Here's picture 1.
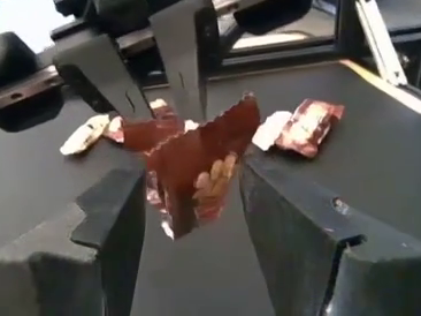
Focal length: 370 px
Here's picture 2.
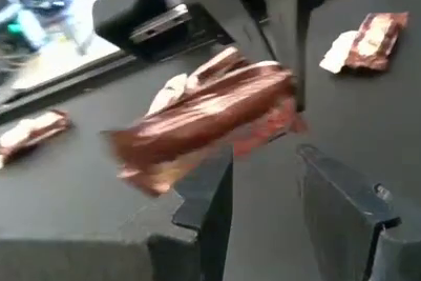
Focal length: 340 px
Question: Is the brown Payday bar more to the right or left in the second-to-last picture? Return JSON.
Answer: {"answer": "right"}

